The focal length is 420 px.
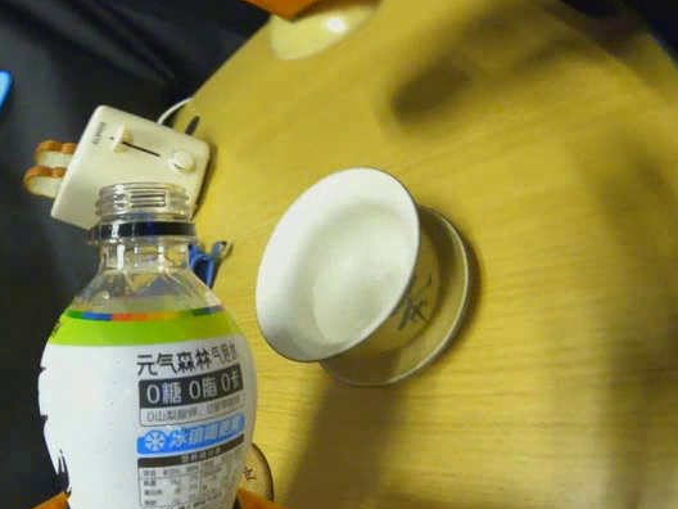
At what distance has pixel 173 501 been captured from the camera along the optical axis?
7.4cm

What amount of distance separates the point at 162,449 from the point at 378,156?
0.233 m

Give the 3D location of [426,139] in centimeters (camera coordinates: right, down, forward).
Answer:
(5.7, -7.6, 23.3)

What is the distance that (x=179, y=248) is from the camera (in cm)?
9.9

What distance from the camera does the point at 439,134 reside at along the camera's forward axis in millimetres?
228

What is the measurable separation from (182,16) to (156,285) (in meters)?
0.941

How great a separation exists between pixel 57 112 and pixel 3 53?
0.198m

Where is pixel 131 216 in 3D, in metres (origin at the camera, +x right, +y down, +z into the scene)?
(-0.049, -0.012, 0.091)

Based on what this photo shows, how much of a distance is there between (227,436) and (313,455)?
125 mm

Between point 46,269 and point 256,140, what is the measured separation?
427 mm

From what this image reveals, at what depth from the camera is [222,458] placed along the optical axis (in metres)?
0.084

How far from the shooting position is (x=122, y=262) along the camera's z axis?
0.091 meters

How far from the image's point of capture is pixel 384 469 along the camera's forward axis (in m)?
0.162

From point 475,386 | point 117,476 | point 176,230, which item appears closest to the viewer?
point 117,476

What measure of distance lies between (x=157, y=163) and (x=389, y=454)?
1.282ft

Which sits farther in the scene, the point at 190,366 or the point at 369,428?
the point at 369,428

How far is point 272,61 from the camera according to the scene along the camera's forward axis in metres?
0.479

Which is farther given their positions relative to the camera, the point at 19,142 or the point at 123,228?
the point at 19,142

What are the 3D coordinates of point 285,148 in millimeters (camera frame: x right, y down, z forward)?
(-41, -109, 367)

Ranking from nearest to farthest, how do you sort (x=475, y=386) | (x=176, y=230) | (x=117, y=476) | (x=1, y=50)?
(x=117, y=476) → (x=176, y=230) → (x=475, y=386) → (x=1, y=50)

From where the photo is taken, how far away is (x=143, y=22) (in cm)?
70.7

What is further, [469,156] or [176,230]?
[469,156]

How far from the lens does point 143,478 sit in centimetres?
7.0
